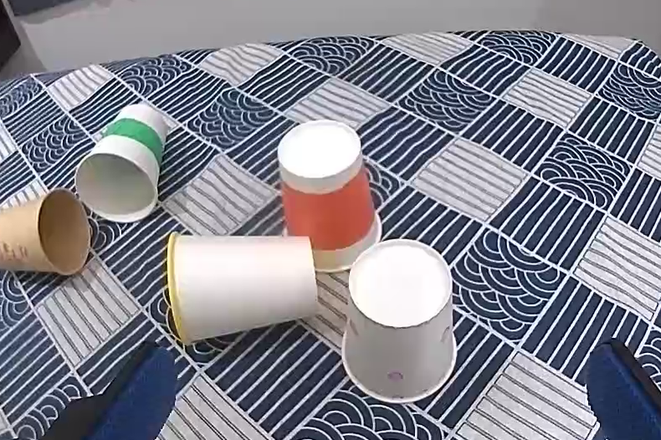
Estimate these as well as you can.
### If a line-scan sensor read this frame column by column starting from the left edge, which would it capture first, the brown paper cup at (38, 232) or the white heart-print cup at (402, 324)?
the brown paper cup

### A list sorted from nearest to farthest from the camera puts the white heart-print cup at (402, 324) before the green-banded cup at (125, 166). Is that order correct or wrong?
correct

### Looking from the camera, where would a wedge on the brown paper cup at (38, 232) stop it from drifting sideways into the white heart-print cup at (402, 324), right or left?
right

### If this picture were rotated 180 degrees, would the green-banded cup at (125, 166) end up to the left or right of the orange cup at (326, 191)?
right

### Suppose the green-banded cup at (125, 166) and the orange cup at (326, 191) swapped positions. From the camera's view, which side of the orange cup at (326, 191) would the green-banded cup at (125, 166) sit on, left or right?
right

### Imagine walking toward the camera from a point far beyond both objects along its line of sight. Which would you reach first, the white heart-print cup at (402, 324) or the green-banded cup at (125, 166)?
the green-banded cup

